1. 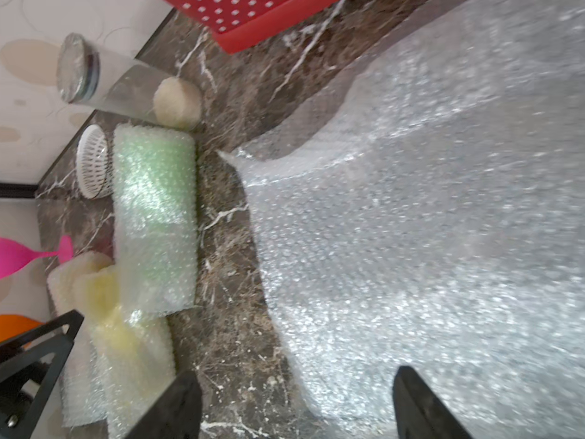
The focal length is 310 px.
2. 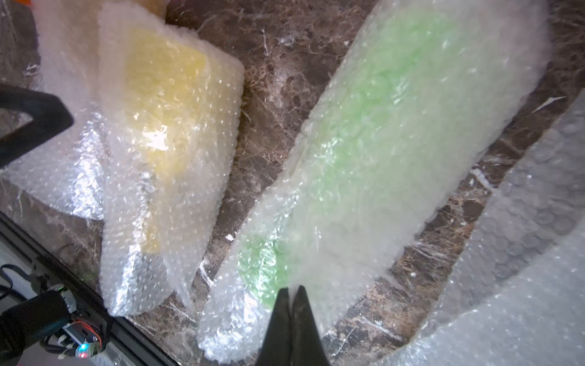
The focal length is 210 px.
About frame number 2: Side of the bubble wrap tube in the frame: left.
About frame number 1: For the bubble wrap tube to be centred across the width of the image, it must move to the right.
